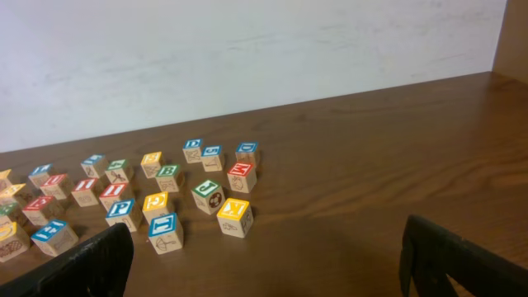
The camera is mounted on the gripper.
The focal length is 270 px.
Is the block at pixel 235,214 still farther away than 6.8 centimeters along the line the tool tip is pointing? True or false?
true
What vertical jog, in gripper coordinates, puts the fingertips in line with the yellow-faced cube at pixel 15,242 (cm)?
down 17.6 centimeters
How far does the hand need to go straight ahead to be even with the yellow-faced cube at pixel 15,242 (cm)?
17.9 centimeters
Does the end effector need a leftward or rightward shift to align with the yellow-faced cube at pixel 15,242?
left
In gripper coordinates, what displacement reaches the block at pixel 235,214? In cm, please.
left 3.0 centimeters, down 12.3 centimeters and forward 17.0 centimeters
